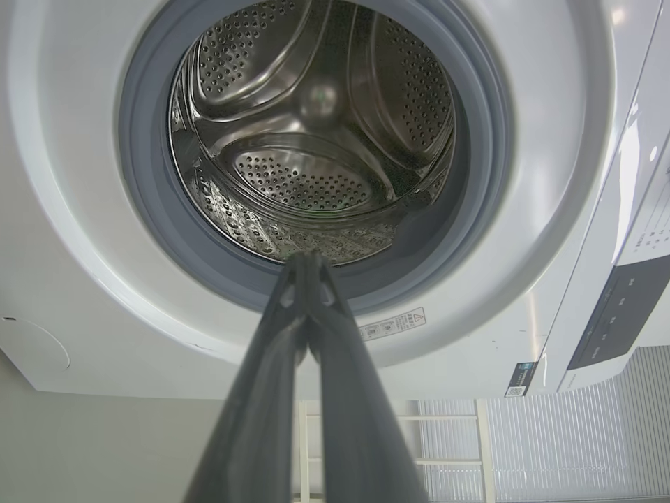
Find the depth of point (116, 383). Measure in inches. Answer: roughly 18.3 in
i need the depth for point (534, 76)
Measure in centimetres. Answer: roughly 26.2 cm
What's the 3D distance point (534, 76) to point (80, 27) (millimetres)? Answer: roughly 351 mm
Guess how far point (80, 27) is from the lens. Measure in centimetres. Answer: roughly 24.3 cm
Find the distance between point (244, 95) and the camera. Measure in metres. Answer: roughly 0.634 m
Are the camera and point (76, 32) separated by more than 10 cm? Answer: yep
